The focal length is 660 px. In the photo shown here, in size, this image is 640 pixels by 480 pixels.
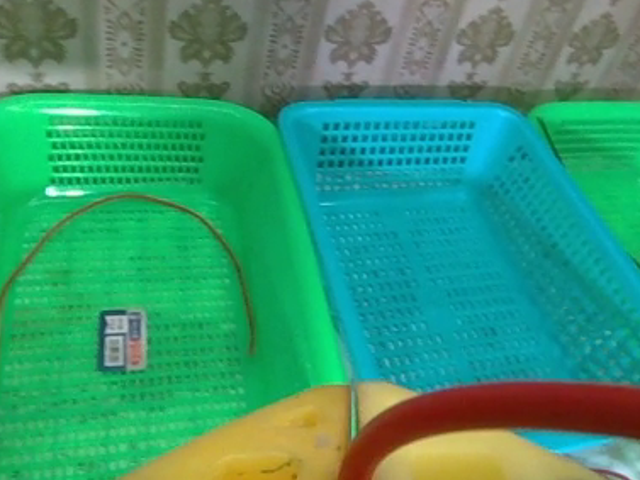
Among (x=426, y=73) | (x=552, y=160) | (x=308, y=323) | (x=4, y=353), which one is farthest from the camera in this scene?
(x=426, y=73)

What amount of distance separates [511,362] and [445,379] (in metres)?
0.07

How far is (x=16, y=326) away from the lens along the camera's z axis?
0.52 m

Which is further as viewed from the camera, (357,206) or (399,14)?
(357,206)

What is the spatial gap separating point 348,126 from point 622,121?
0.34 m

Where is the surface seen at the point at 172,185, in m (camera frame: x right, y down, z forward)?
(-0.141, -0.053, 0.636)

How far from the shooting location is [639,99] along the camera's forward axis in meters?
0.80

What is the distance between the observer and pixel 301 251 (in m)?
0.49

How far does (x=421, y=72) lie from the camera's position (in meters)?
0.67

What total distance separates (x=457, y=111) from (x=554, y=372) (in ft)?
0.86

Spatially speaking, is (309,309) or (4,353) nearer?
(309,309)

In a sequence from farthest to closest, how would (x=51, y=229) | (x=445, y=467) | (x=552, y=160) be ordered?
(x=552, y=160), (x=51, y=229), (x=445, y=467)

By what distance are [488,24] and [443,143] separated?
12.8 cm

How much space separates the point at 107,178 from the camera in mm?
615

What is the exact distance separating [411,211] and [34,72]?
379mm

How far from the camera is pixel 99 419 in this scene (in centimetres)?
48.3

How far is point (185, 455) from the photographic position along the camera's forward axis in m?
0.07

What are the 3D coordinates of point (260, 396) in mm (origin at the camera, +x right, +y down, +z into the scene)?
(-44, 116, 514)

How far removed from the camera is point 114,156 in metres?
0.60

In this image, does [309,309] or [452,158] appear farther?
[452,158]

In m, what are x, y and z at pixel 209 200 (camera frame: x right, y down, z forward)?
(-0.105, -0.038, 0.639)

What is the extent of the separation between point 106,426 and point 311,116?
1.018 feet

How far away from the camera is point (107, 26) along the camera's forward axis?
538 millimetres
